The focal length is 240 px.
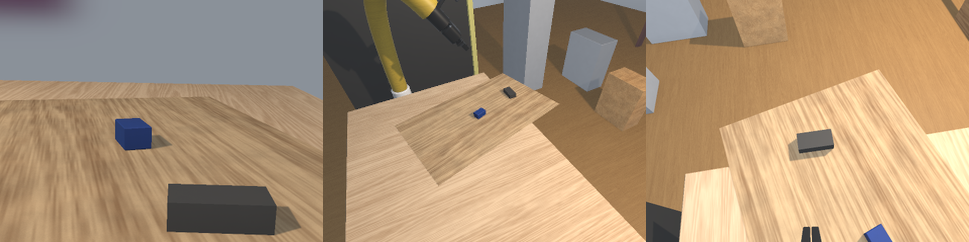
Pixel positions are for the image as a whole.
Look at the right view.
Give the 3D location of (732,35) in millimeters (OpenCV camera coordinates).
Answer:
(-578, -665, 1867)

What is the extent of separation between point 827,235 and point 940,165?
0.238 meters

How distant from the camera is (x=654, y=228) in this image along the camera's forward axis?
2.055 ft

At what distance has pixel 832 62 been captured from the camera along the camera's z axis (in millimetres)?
1683

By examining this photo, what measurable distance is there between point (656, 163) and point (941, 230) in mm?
1482

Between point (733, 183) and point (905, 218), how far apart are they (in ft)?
0.989

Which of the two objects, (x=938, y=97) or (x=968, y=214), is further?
(x=938, y=97)

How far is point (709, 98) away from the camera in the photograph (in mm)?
1592

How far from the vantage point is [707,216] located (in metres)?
0.416

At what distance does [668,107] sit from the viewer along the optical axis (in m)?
1.575

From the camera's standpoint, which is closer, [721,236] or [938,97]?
[721,236]

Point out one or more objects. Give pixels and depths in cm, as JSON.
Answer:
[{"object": "block", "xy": [815, 140], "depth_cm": 45.2}]

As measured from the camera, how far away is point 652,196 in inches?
51.34

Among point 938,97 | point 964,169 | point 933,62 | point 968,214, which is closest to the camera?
point 968,214

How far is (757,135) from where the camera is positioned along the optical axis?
485mm

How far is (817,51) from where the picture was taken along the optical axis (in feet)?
5.703

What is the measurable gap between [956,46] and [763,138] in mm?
1752

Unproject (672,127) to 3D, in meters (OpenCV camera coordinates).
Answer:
(-0.841, 0.041, 1.502)
